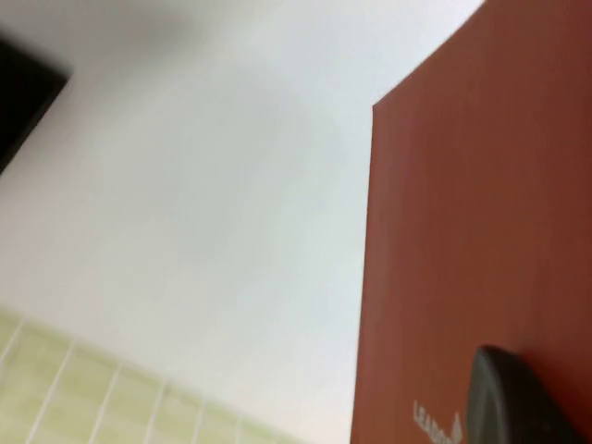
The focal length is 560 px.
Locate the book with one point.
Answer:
[481,232]

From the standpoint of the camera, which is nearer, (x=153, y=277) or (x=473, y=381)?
(x=473, y=381)

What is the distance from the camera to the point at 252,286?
51.9cm

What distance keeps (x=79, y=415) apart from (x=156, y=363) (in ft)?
0.322

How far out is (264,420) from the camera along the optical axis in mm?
640

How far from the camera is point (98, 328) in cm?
53.4

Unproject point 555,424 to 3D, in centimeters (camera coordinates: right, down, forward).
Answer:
(3.9, 2.8, 8.2)

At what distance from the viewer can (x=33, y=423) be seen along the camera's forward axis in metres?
0.456

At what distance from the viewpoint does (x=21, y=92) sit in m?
0.386

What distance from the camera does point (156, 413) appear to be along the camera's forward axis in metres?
0.538

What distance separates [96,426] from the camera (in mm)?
491

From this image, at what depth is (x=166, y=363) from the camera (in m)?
0.573

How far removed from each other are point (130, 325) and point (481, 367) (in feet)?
1.545

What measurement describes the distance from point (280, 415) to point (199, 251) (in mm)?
259

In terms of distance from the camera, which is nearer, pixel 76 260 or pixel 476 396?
pixel 476 396

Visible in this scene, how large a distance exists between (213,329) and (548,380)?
0.468 metres

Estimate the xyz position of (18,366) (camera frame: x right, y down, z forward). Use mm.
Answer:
(-226, 116, 472)
